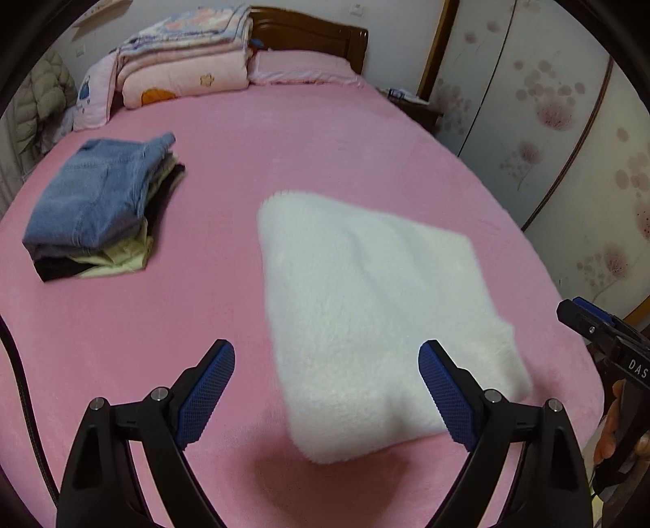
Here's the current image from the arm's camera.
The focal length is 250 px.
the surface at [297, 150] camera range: 53.3 cm
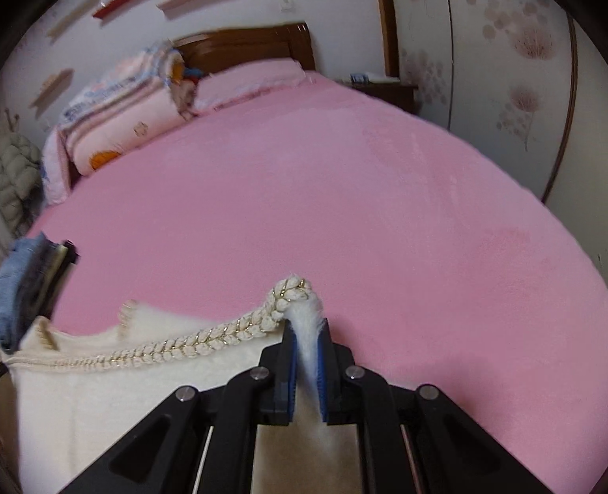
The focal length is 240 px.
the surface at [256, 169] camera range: 38.4 cm
